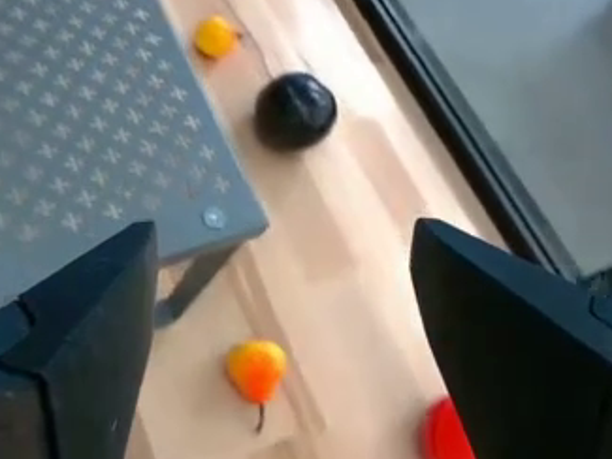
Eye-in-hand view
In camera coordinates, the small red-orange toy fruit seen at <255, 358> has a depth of 13.6 inches.
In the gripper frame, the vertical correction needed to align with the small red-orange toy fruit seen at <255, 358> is 6.9 inches down.
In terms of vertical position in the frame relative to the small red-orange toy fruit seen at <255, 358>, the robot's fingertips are further up.
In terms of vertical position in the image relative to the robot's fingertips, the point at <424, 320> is further down.
